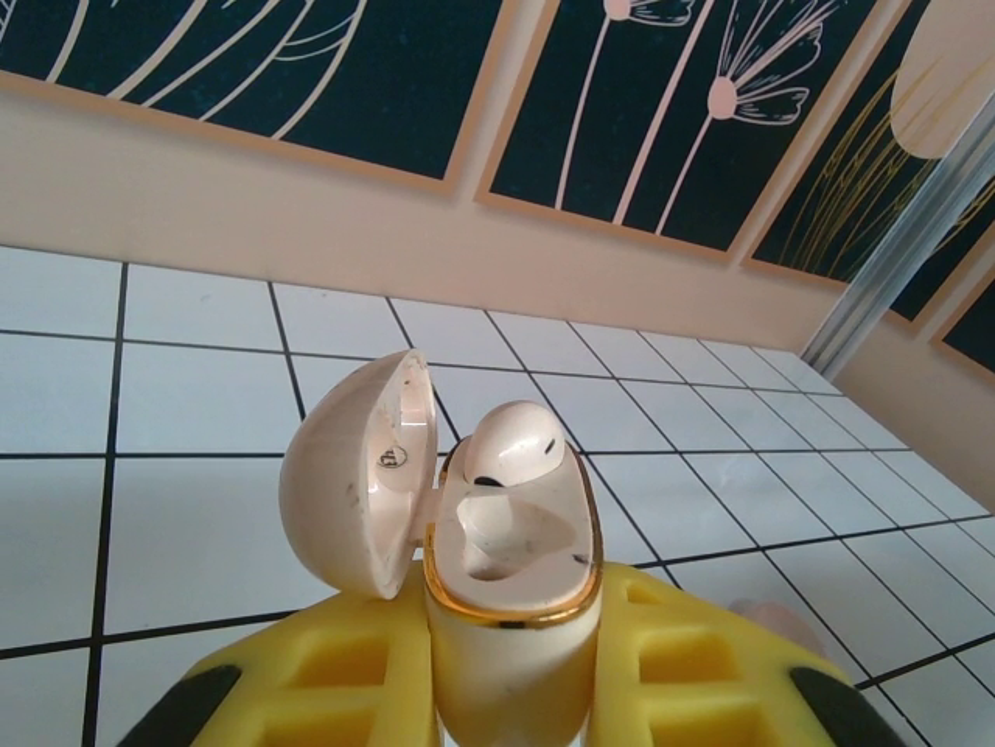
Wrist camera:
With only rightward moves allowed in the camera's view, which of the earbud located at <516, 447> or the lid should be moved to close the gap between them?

The lid

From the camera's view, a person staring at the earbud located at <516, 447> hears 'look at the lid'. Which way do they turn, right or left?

Left

